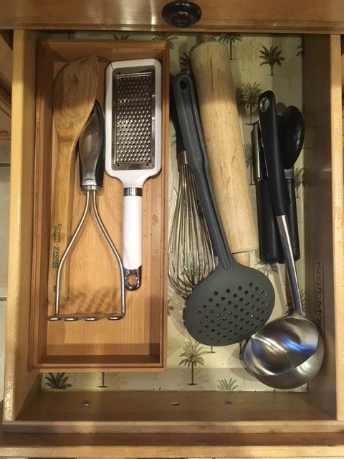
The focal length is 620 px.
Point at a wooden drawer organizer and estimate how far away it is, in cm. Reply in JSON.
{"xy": [92, 246], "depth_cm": 73.7}
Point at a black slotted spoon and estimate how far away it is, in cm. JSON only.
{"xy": [228, 280], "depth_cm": 69.0}
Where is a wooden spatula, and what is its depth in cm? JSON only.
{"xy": [67, 131], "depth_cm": 70.8}
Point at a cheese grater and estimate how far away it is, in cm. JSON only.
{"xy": [133, 145], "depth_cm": 71.5}
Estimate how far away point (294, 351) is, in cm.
70.7
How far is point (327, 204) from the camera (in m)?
0.686
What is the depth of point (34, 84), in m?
0.700
